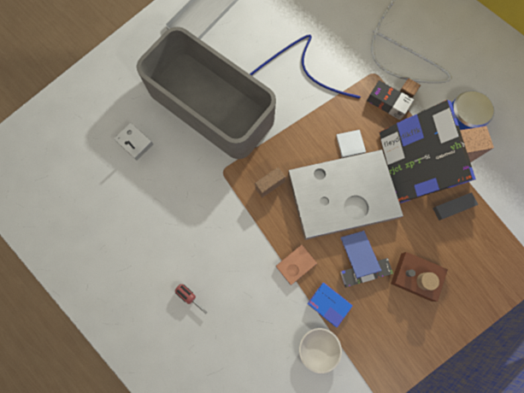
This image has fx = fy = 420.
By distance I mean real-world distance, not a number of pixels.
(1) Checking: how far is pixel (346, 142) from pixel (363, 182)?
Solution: Approx. 0.100 m
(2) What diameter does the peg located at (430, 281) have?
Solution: Approx. 0.032 m
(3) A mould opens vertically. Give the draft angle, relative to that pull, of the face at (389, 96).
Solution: Approx. 90°
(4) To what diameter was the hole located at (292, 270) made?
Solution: Approx. 0.024 m
